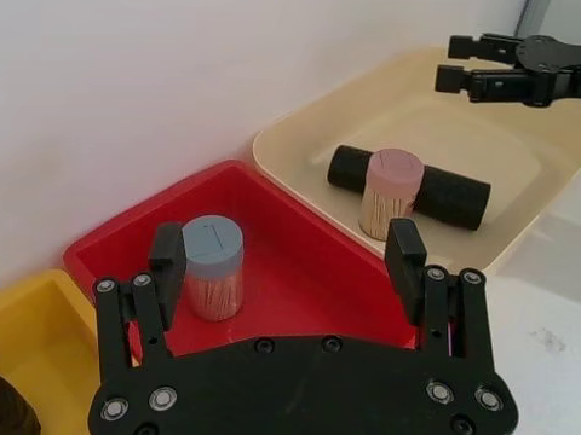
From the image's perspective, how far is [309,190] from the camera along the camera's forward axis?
21.81 inches

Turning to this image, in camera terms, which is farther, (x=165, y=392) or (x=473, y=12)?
(x=473, y=12)

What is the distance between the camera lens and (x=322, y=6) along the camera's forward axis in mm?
460

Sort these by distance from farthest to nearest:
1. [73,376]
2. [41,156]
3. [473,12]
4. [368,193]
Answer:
[473,12] > [368,193] > [73,376] > [41,156]

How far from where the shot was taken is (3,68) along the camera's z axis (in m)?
0.268

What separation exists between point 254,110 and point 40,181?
214mm

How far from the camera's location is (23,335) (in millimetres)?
351

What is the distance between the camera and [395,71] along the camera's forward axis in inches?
24.42

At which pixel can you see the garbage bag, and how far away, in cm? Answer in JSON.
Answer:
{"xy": [452, 197], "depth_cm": 49.5}

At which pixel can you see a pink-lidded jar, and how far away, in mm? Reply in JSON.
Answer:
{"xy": [389, 190], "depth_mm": 458}

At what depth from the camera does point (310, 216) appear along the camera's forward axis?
40.4 centimetres

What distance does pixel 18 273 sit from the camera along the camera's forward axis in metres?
0.347

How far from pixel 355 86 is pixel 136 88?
30.4 cm

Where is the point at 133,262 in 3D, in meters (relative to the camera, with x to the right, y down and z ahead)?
(-0.135, 0.039, 0.408)

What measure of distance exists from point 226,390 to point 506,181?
55.1cm

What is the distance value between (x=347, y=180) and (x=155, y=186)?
0.700ft

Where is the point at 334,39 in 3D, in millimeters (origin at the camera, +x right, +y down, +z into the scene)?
(47, -191, 502)

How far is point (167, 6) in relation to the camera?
33.1 cm

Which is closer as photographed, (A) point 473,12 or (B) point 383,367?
(B) point 383,367
